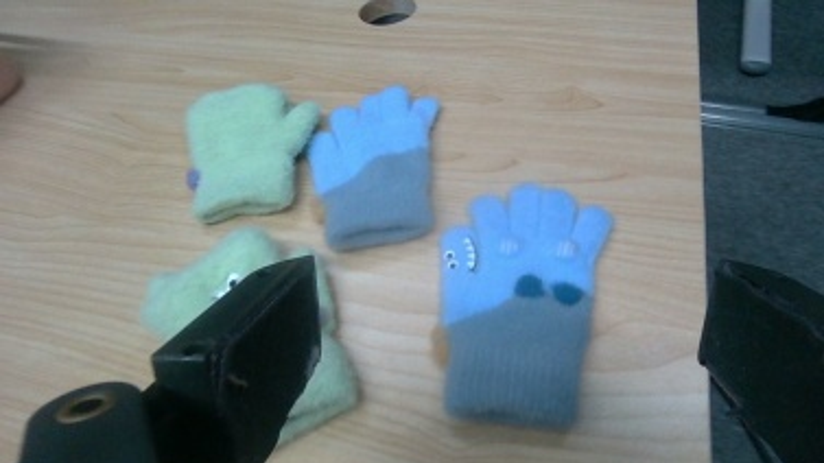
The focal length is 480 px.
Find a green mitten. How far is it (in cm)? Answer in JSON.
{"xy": [250, 134], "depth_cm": 29.5}
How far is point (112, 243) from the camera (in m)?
0.279
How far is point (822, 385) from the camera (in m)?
0.064
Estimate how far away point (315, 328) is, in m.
0.093
